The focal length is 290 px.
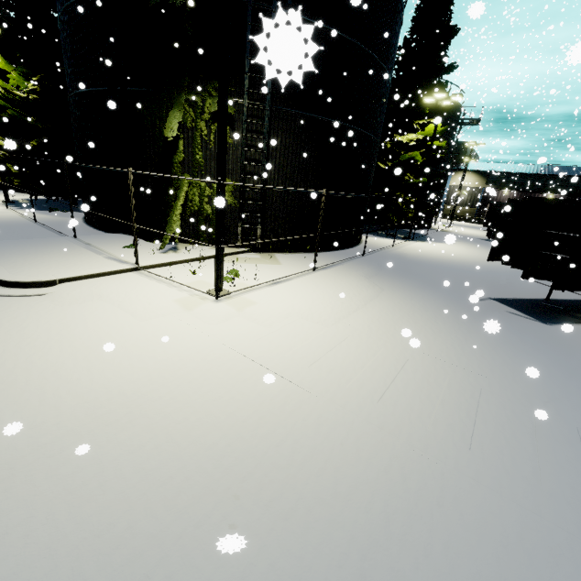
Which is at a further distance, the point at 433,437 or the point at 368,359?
the point at 368,359

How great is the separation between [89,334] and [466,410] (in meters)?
7.35

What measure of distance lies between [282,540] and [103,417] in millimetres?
2879

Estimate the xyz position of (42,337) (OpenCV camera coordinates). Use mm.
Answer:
(-4850, 926, 5756)

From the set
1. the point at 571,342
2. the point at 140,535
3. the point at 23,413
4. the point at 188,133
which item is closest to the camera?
the point at 140,535

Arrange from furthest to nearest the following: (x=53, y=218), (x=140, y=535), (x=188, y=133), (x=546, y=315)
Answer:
(x=53, y=218) > (x=188, y=133) > (x=546, y=315) > (x=140, y=535)

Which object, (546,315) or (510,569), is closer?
(510,569)

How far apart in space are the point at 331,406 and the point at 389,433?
0.93m

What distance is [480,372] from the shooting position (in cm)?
621

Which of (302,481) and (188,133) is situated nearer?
(302,481)

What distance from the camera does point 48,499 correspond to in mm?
3053

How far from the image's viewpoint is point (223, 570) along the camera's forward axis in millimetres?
2655

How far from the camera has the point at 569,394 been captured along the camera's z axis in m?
5.81

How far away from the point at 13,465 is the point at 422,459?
196 inches

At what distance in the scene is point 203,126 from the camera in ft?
38.1

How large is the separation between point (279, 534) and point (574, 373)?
7.48 meters

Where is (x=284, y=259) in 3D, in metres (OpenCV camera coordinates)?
(-0.27, -1.37, 13.10)

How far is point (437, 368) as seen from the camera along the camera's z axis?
6178 millimetres

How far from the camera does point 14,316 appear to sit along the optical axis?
639 cm

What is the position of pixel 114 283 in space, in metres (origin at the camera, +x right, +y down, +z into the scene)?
(-5.05, -0.19, 8.41)

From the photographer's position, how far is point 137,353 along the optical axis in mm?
5598

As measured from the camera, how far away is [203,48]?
10.8m

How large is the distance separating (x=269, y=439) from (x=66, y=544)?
2240mm
